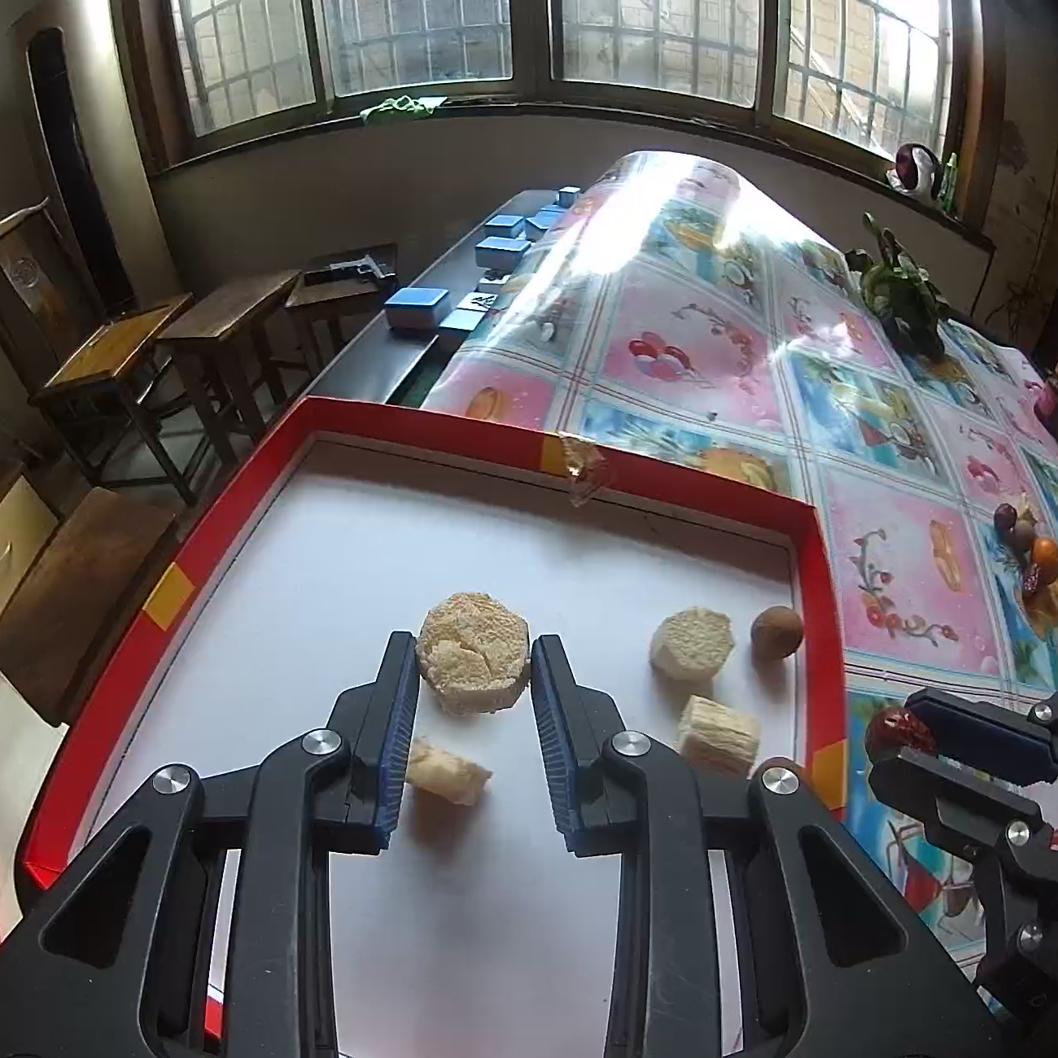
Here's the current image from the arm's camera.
Between the brown round fruit located at (776,631) and the large round chunk located at (473,664), what's closest to the camera?
=> The large round chunk
How wide is the large round chunk located at (473,664) where the fingers would close on it?
=> ~2.6 cm
How far into the scene is the red-rimmed tray located at (818,571), counting from the camera?
=> ~17.8 cm
Estimate how far the red-rimmed tray located at (818,571) lies from the large round chunk located at (473,664) in the physical scene.
=> ~16.3 cm
